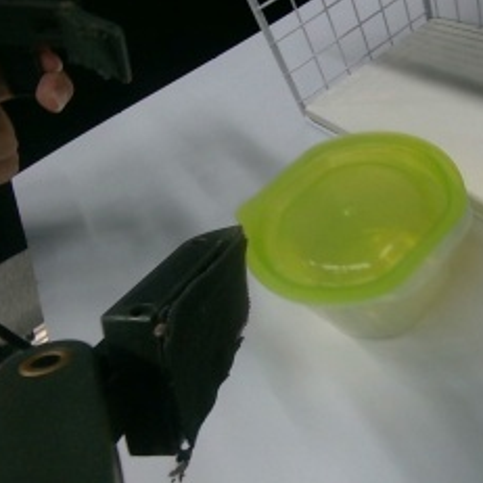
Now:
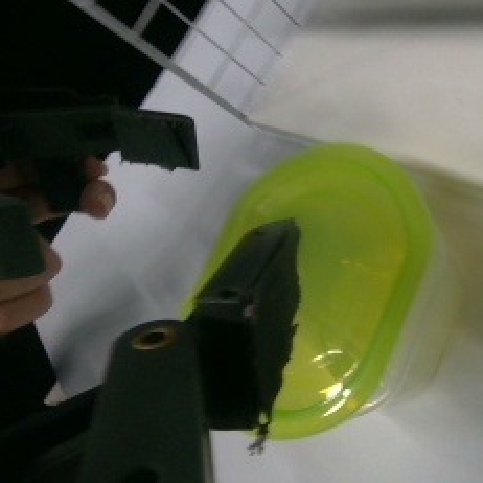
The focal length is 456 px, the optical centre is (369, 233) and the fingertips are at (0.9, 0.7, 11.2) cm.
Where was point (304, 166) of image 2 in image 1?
[374, 143]
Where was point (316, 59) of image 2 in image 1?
[378, 87]
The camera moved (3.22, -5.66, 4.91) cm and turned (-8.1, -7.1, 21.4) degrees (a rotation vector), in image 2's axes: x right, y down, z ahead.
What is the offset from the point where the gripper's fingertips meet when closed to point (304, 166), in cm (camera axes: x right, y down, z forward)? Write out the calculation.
Match in image 1: (374, 143)
Lens distortion: small
With the camera's turn undone = (374, 143) rotated by (8.1, 7.1, -21.4) degrees = (384, 68)
Parallax in y = 68 − 166 = -98 px
Pixels from centre = 68 − 233 = -165 px
Depth = (focal length × move down − pixels from centre × move ahead) ÷ parallax = (456 × (-5.66) − (-165) × 4.91) ÷ (-98) = (-2580.96 − (-810.15)) ÷ (-98) = -1770.81 ÷ (-98) = 18.1 cm
Right of the camera = (x − centre x) × depth ÷ focal length = (304 − 369) × 18.1 ÷ 456 = -2.6 cm
Down from the camera = (y − centre y) × depth ÷ focal length = (166 − 233) × 18.1 ÷ 456 = -2.7 cm
Offset = (right, down, depth) − fingertips = (-2.6, -2.7, 18.1) − (0.9, 0.7, 11.2) = (-3.5, -3.4, 6.9) cm
Between the fingers? no
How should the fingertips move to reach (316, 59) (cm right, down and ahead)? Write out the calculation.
Match in image 1: (378, 87)
Lens distortion: small
With the camera's turn undone = (378, 87) rotated by (8.1, 7.1, -21.4) degrees = (366, 10)
Parallax in x = 366 − 316 = 50 px
Pixels from centre = 366 − 369 = -3 px
Depth = (focal length × move right − pixels from centre × move ahead) ÷ parallax = (456 × 3.22 − (-3) × 4.91) ÷ 50 = (1468.32 − (-14.73)) ÷ 50 = 1483.05 ÷ 50 = 29.7 cm
Right of the camera = (x − centre x) × depth ÷ focal length = (316 − 369) × 29.7 ÷ 456 = -3.5 cm
Down from the camera = (y − centre y) × depth ÷ focal length = (59 − 233) × 29.7 ÷ 456 = -11.3 cm
Offset = (right, down, depth) − fingertips = (-3.5, -11.3, 29.7) − (0.9, 0.7, 11.2) = (-4.4, -12.0, 18.5) cm
Between the fingers? no
